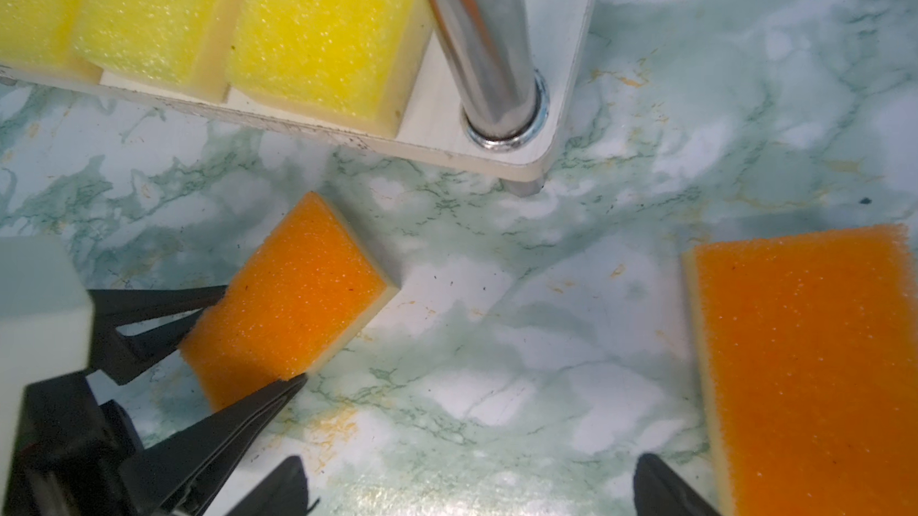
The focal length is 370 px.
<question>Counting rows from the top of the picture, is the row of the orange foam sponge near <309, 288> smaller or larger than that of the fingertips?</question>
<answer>The row number is smaller for the orange foam sponge near <309, 288>.</answer>
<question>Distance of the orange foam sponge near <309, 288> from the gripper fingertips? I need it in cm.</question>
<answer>The orange foam sponge near <309, 288> is 13.4 cm away.</answer>
